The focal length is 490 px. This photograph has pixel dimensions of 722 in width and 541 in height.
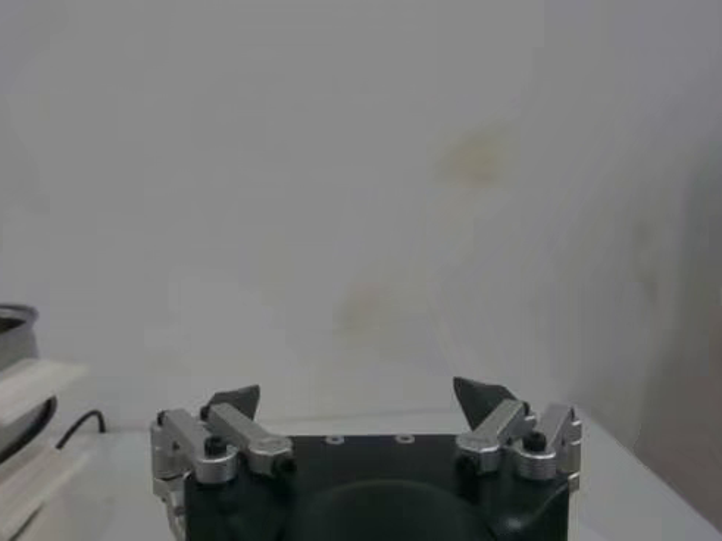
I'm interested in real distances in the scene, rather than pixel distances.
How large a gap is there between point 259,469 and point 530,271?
537mm

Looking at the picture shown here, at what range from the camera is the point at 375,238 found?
60.3 centimetres

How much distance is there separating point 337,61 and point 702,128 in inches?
17.40

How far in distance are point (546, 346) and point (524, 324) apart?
0.04 meters

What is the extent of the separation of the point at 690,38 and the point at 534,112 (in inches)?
7.57

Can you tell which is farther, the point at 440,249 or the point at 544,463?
the point at 440,249

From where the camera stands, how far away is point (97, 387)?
620mm

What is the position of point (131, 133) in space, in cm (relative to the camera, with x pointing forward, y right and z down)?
(56.8, -27.6, -16.5)

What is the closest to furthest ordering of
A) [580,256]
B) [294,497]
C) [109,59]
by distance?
[294,497] < [109,59] < [580,256]

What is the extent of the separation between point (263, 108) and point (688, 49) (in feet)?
1.64

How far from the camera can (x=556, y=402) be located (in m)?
0.65

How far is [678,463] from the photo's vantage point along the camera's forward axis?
66.8 centimetres

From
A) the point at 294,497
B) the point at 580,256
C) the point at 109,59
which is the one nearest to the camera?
the point at 294,497

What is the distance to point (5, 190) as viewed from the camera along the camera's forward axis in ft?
1.88

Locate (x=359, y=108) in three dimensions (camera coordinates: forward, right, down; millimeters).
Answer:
(575, -3, -191)

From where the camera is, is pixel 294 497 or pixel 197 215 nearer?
pixel 294 497

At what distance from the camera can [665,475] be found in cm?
67.1

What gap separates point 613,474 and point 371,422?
0.27m

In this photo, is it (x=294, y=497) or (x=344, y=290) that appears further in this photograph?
(x=344, y=290)

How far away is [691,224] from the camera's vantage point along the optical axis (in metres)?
0.62

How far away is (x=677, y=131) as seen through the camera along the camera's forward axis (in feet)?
1.96

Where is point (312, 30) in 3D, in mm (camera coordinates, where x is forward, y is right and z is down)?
(556, -56, -275)

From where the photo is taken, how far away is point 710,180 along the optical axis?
0.61 meters
